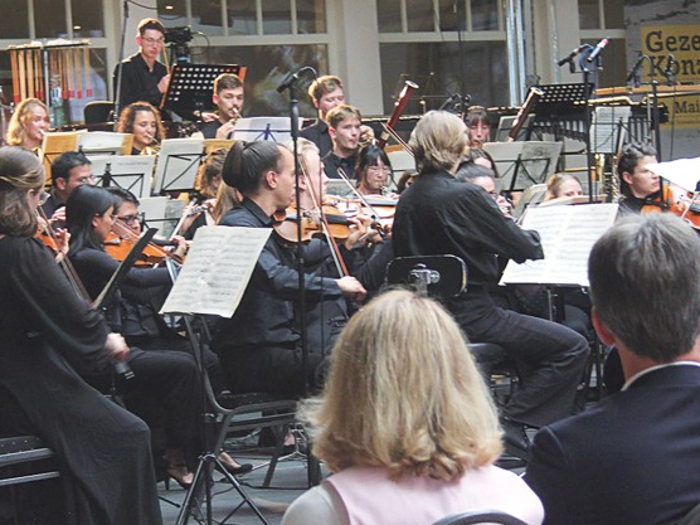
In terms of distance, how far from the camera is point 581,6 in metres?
15.6

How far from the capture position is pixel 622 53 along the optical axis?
1565cm

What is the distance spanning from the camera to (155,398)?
5.78 m

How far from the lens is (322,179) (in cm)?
600

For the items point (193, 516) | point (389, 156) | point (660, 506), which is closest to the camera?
point (660, 506)

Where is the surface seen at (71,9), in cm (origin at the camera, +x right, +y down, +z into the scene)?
(-282, -256, 1410)

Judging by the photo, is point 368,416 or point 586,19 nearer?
point 368,416

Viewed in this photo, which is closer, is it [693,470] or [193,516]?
[693,470]

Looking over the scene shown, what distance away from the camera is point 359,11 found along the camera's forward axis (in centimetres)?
1485

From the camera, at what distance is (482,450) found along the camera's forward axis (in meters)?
2.10

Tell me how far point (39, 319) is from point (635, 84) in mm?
7973

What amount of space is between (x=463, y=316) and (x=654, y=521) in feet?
11.6

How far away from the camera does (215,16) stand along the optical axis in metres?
14.5

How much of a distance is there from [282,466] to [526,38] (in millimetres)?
8007

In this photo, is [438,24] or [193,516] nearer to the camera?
[193,516]

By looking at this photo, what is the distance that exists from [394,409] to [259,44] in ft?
42.3

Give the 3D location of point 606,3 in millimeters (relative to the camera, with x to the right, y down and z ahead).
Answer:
(2920, -2956, 15735)

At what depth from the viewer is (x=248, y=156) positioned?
5453 millimetres

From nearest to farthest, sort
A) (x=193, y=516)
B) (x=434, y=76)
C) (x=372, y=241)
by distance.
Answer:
(x=193, y=516) → (x=372, y=241) → (x=434, y=76)

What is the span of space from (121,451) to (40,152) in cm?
470

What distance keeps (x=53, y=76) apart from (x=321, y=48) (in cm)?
302

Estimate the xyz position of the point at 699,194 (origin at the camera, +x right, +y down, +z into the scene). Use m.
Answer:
(1.84, -0.36, 7.29)

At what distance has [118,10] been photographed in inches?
556
